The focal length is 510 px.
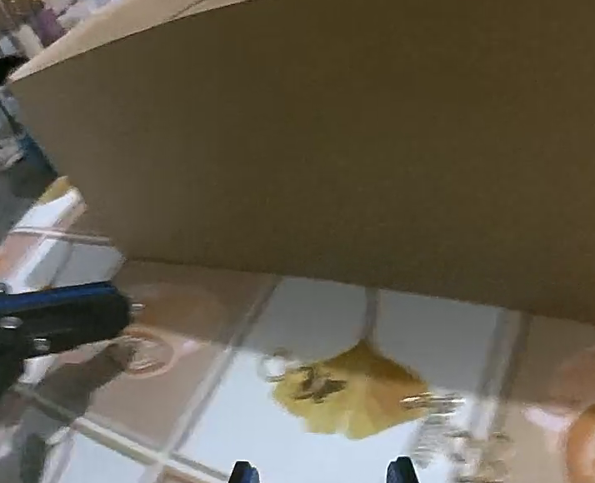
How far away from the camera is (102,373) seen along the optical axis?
0.719 feet

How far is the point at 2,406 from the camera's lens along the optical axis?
227 mm

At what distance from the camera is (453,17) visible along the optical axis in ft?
0.381

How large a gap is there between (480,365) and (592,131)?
89 millimetres

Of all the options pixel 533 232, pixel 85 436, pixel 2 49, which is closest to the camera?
pixel 533 232

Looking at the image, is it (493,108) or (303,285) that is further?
(303,285)

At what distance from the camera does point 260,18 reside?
0.143m

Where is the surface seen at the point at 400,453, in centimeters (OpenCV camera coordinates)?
(3.3, 6.7, 15.2)

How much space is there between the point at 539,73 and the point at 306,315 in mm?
133

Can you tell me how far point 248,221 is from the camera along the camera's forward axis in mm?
219

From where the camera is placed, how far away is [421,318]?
19.1cm

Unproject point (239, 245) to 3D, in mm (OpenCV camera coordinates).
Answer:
(-26, 1, 232)

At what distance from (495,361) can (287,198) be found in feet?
0.322

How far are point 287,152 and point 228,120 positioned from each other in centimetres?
2.4

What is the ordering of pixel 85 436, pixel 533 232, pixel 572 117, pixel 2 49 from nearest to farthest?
pixel 572 117 → pixel 533 232 → pixel 85 436 → pixel 2 49

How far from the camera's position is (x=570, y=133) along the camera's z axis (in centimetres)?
12.6

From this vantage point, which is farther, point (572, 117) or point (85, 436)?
point (85, 436)

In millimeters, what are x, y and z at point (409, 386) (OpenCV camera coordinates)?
(39, 50, 170)

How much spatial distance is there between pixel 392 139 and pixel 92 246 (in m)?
0.215

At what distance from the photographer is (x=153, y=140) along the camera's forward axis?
0.206 metres

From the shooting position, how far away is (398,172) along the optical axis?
6.61 inches

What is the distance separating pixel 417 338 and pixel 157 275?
0.468 feet

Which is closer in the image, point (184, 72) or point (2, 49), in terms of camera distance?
point (184, 72)
